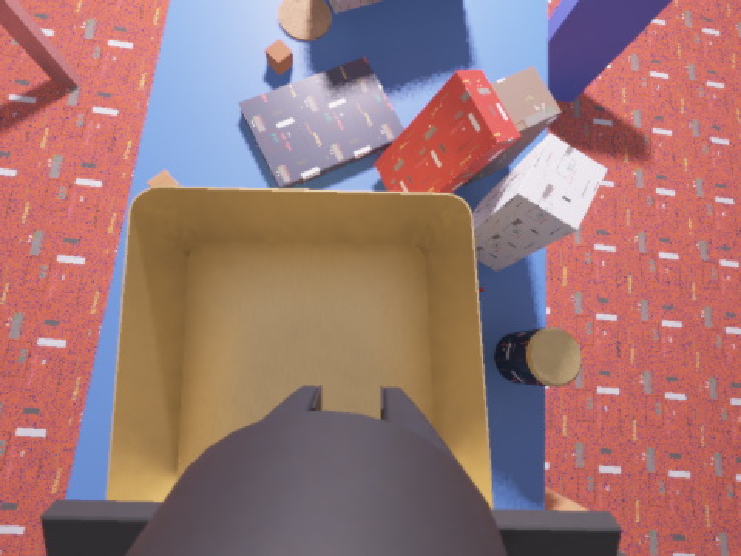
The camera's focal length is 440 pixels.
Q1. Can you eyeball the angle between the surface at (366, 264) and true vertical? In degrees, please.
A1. 90 degrees.

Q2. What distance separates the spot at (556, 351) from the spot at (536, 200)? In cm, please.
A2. 19.8cm.

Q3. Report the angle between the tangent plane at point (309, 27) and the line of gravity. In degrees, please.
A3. 90 degrees.

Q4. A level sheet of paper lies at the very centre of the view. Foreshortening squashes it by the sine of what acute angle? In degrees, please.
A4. 77 degrees.

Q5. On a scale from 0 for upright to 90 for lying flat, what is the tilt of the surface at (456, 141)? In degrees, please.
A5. 25 degrees.

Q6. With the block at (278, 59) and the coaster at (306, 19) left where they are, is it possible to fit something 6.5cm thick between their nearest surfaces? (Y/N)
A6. N.

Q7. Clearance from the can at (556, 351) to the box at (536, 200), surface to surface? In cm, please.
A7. 9.4cm.

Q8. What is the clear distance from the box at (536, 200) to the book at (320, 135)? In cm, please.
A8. 15.1cm.

